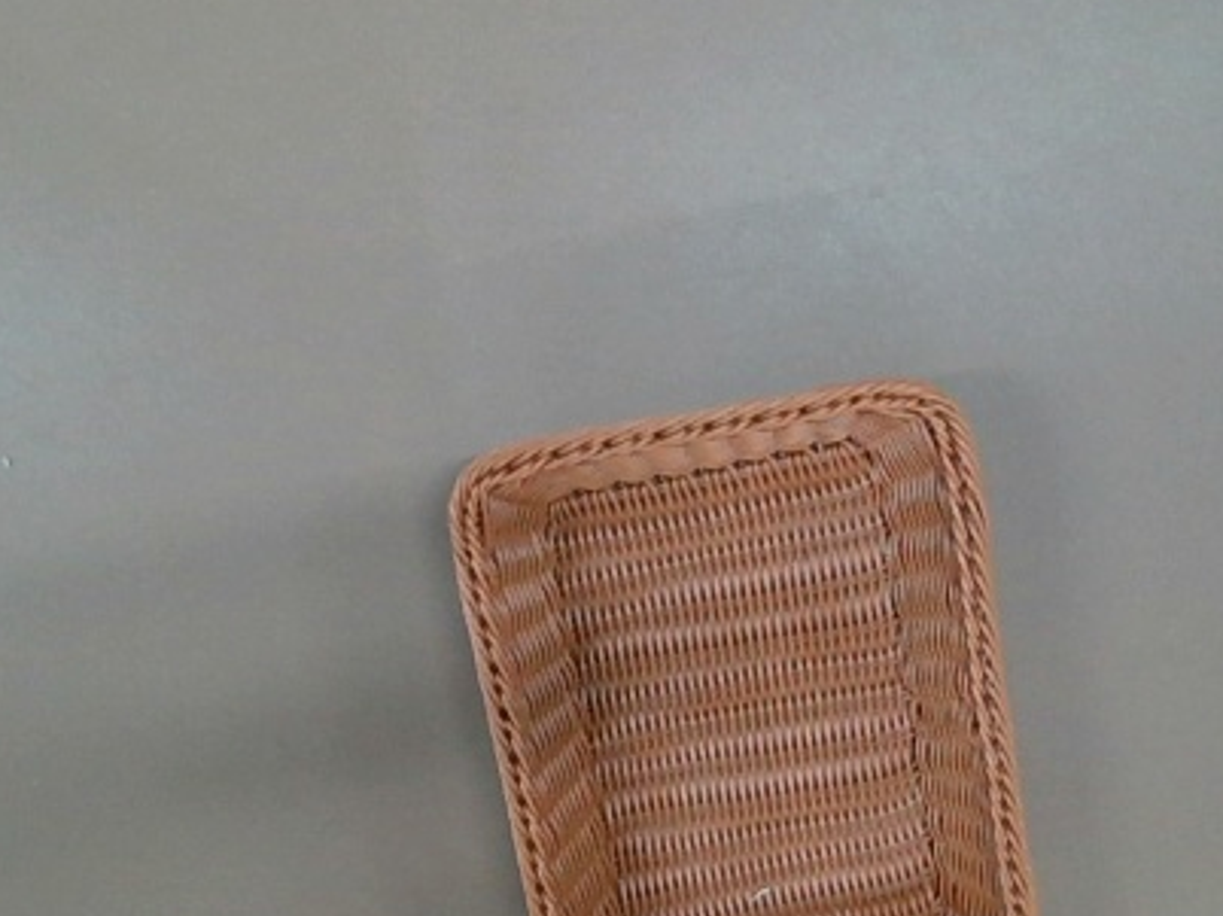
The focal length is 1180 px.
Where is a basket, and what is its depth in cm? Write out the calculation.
Position in the image: (731, 613)
Opposite edges: (507, 788), (1004, 702)
Span in pixels = sqrt((1004 - 507)^2 + (788 - 702)^2) = 504 px
Real span: about 24.2 cm
Distance from the camera = focal length * real span / span in pixels = 1180 * 24.2 / 504 = 56.7 cm
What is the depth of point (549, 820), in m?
0.588
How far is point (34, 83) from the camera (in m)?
0.577
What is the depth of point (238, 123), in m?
0.577
